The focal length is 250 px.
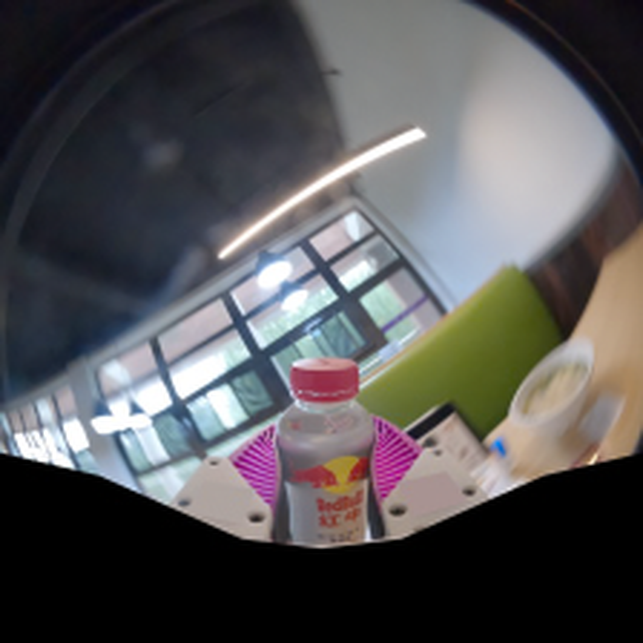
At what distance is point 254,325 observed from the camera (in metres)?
3.014

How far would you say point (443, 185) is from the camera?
4.901 feet

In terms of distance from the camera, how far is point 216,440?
2.580 m

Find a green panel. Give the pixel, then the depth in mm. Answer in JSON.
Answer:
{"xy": [475, 351], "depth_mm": 934}

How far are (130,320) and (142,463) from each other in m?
2.061

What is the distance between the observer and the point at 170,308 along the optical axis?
2.972 meters

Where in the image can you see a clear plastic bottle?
(325,460)

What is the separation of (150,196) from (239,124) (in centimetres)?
104.7

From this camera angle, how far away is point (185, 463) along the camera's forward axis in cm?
243.2

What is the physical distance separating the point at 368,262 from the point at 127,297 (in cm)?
310.8

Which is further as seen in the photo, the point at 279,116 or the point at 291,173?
the point at 291,173

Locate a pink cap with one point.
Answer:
(325, 377)

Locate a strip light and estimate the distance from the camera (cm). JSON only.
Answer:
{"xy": [320, 185], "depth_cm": 92.0}

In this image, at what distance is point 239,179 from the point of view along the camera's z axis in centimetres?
213.5

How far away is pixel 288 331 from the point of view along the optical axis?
2.967 meters

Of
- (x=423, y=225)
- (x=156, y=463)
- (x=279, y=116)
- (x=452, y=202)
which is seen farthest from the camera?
(x=156, y=463)

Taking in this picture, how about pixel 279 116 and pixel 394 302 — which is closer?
pixel 279 116

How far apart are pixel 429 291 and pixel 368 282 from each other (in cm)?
77.3

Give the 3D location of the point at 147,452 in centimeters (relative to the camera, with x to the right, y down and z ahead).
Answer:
(-241.6, 182.1, 241.9)

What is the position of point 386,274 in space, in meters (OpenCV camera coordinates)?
(0.793, -0.580, 3.062)

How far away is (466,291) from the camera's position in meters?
2.228
